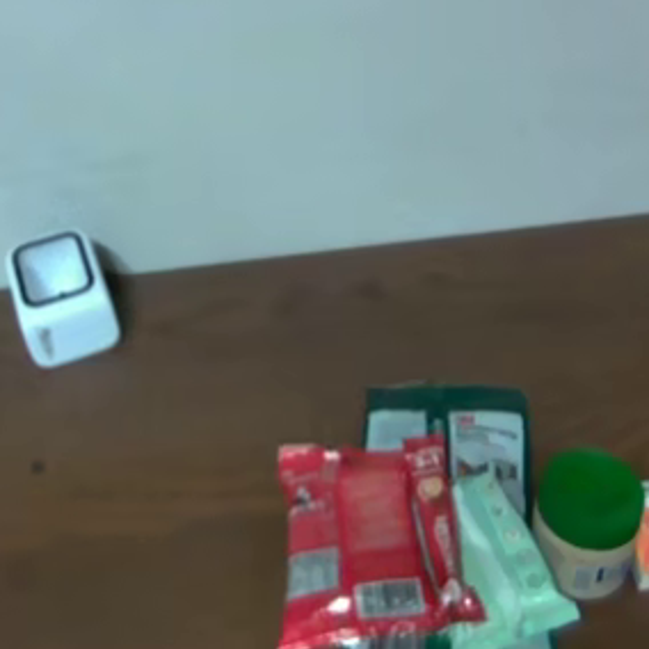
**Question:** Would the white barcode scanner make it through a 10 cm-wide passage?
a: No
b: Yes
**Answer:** b: Yes

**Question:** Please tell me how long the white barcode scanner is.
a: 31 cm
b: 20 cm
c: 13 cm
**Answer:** c: 13 cm

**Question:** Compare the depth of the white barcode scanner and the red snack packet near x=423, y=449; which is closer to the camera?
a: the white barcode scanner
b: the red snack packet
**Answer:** b: the red snack packet

